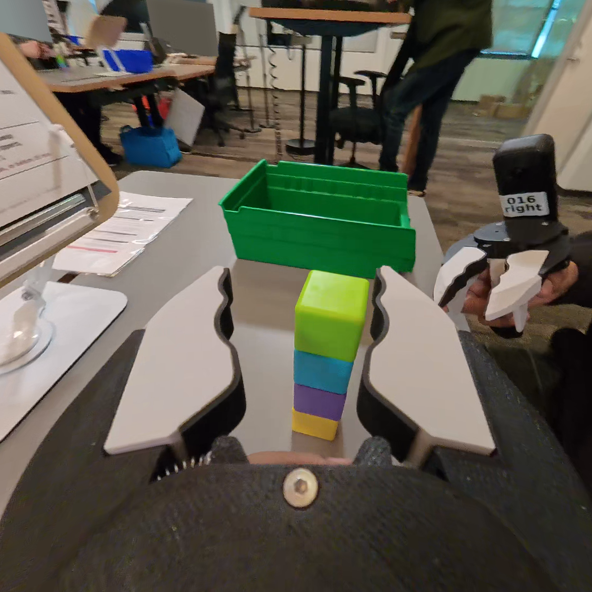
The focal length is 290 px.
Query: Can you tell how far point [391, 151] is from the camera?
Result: Close to 1.986 m.
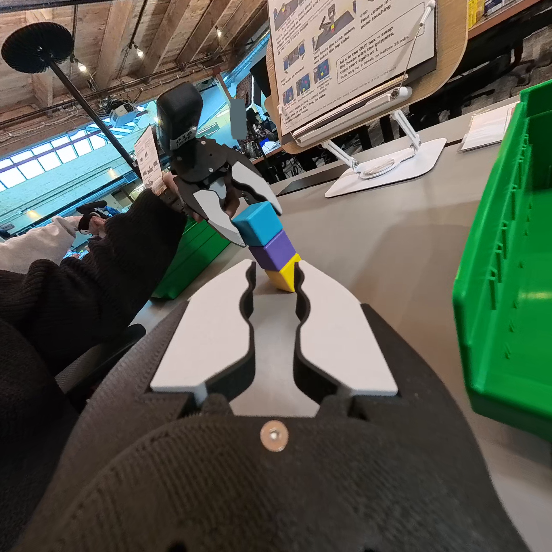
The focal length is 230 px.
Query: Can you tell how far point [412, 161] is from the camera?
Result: Close to 0.469 m.
